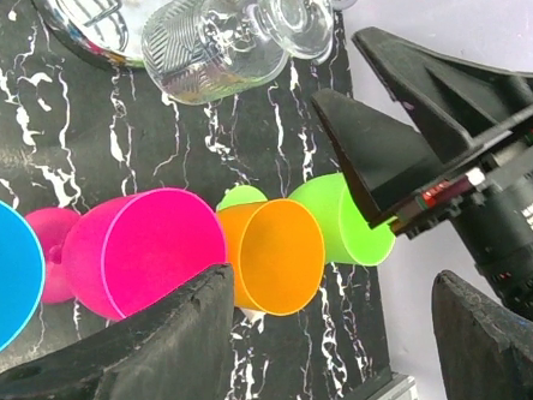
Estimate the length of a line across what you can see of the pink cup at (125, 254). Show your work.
True span ~ 9.3 cm
Edges: (68, 283), (212, 211)
Apparent span = sqrt((212 - 68)**2 + (283 - 211)**2) = 161 px
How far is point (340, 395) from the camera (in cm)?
66.6
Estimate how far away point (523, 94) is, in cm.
26.2
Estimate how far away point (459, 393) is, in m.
0.117
